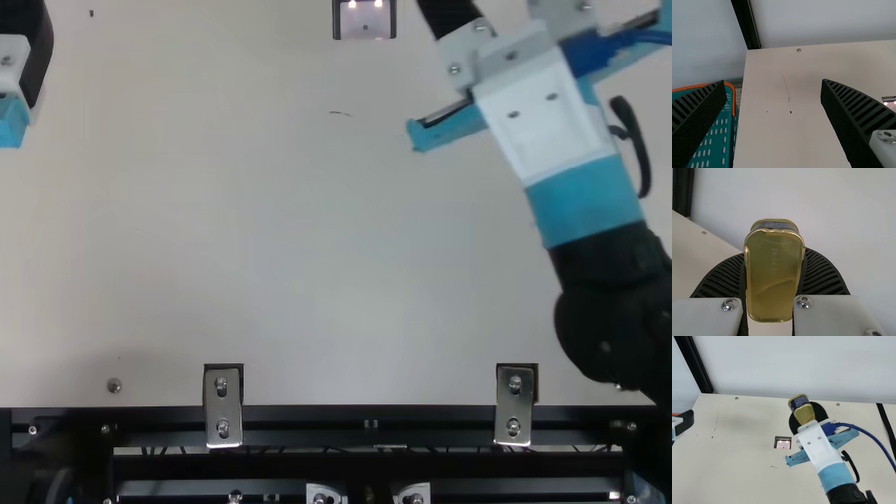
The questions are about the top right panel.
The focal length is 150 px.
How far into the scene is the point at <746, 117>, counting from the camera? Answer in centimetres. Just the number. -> 35.6
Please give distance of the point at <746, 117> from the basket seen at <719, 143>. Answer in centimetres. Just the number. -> 27.6
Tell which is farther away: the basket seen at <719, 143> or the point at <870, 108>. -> basket seen at <719, 143>
